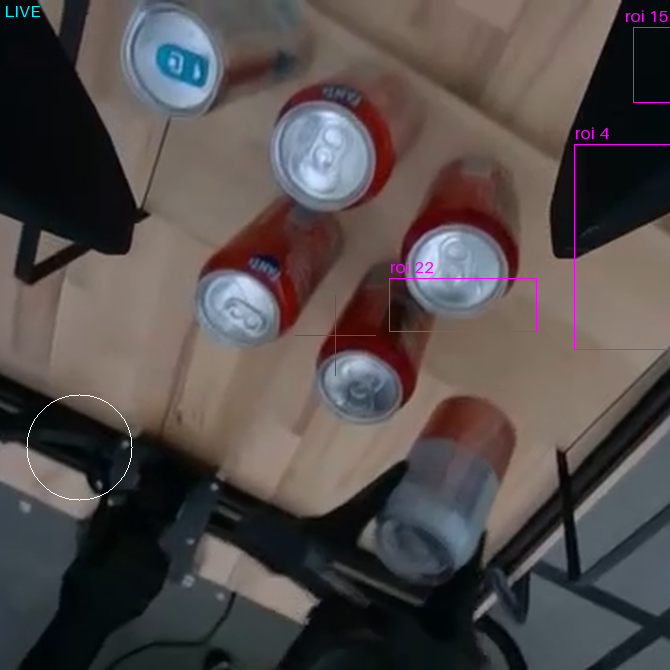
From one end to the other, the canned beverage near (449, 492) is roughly 5.0 in.
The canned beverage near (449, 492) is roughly 2.4 in across.
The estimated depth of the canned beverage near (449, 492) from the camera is 14.3 in.
